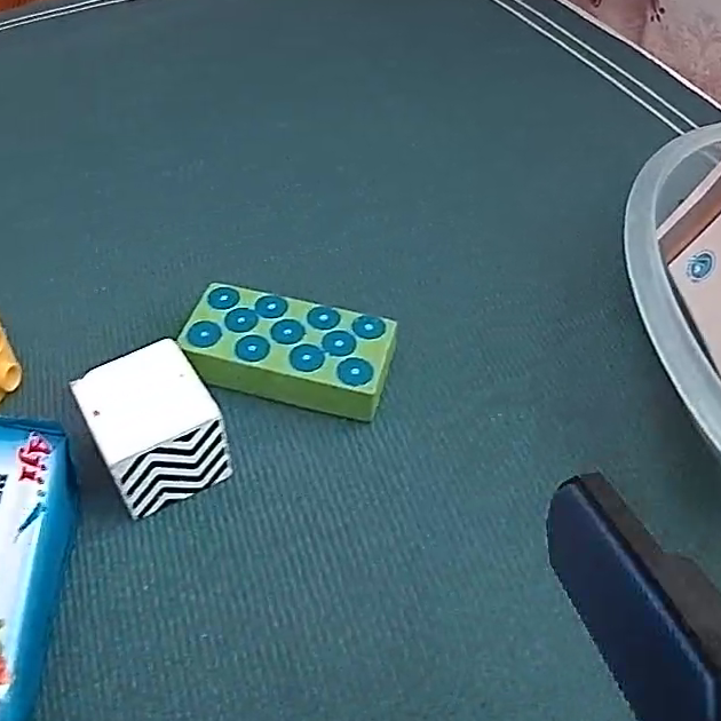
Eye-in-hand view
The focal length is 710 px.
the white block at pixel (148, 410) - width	30 millimeters
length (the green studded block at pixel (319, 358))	60 millimeters
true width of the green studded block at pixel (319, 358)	32 millimeters
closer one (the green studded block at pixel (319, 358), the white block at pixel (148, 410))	the white block
